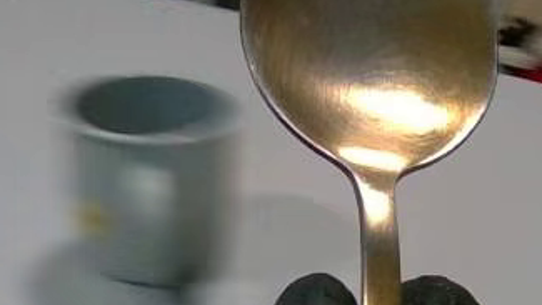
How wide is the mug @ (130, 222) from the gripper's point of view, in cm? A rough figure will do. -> 7 centimeters.
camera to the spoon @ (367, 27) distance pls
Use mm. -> 124 millimeters.
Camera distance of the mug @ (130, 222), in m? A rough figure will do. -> 0.29 meters.
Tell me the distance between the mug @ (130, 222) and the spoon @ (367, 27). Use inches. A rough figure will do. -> 8 inches.
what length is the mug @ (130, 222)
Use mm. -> 105 millimeters.
